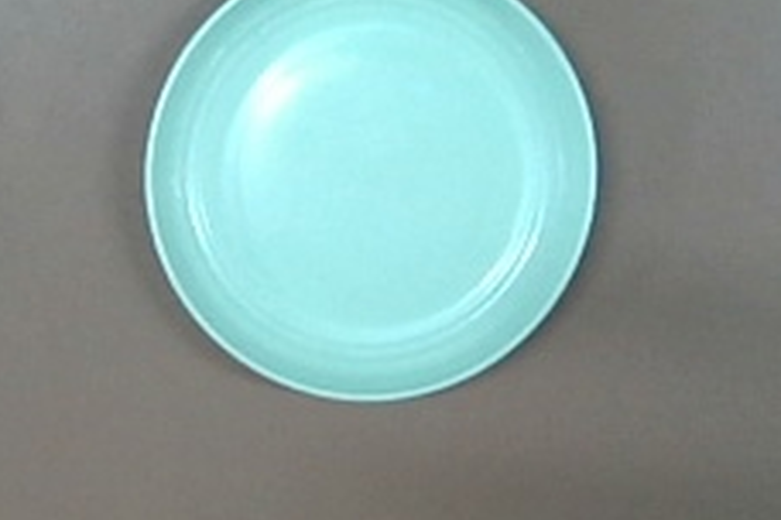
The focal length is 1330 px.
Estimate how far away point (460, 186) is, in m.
0.605
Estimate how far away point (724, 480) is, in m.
0.632
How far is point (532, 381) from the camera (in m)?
0.625
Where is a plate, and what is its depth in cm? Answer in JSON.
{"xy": [368, 159], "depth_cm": 60.5}
